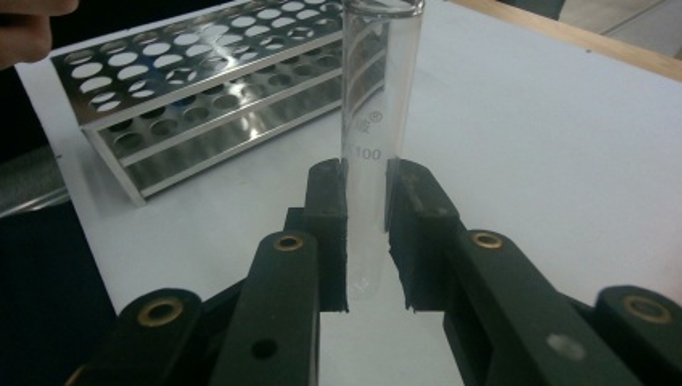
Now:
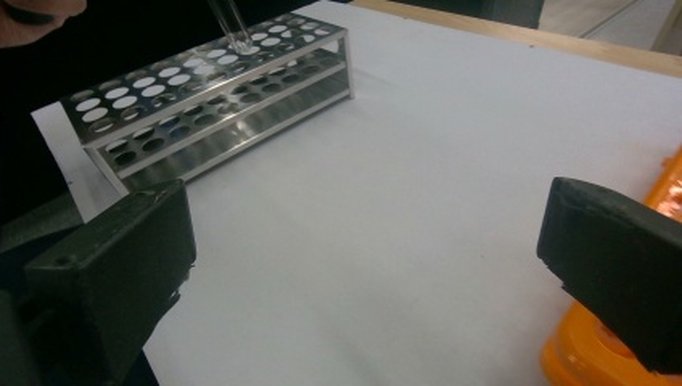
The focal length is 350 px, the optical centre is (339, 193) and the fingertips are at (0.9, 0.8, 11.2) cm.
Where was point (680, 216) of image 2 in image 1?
out of view
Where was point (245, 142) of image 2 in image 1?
[267, 132]
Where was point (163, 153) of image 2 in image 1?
[175, 140]
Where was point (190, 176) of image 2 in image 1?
[204, 166]
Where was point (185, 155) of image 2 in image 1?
[199, 140]
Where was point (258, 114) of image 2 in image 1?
[285, 101]
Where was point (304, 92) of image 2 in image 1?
[344, 78]
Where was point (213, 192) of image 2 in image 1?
[228, 186]
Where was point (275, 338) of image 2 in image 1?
out of view
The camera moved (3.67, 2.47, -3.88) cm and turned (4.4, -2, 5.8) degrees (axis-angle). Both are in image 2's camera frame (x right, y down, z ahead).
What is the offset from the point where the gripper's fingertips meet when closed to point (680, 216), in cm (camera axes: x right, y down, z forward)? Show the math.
Match in image 1: out of view, so can't triangulate
Depth by eye ≈ 16.9 cm
Right of the camera = (x − centre x) × depth ÷ focal length = (680 − 339) × 16.9 ÷ 350 = 16.5 cm
Down from the camera = (y − centre y) × depth ÷ focal length = (216 − 193) × 16.9 ÷ 350 = 1.1 cm
From the fingertips = (right, down, depth) − fingertips = (16.5, 1.1, 16.9) − (0.9, 0.8, 11.2) = (15.6, 0.3, 5.7) cm
Would the fingertips close on that exact spot? no
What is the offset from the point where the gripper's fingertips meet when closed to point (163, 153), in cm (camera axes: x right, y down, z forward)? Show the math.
Match in image 1: (175, 140)
Lens distortion: small
Without the rotation = (175, 140) rotated by (-4.4, 2, -5.8) degrees = (188, 184)
Shift in y = 184 − 153 = 31 px
Pixels from centre = 184 − 193 = -9 px
Depth = (focal length × move down − pixels from centre × move ahead) ÷ shift = (350 × 2.47 − (-9) × (-3.88)) ÷ 31 = (864.5 − 34.92) ÷ 31 = 829.58 ÷ 31 = 26.8 cm
Right of the camera = (x − centre x) × depth ÷ focal length = (163 − 339) × 26.8 ÷ 350 = -13.5 cm
Down from the camera = (y − centre y) × depth ÷ focal length = (153 − 193) × 26.8 ÷ 350 = -3.1 cm
From the fingertips = (right, down, depth) − fingertips = (-13.5, -3.1, 26.8) − (0.9, 0.8, 11.2) = (-14.4, -3.9, 15.6) cm
Would the fingertips close on that exact spot? no
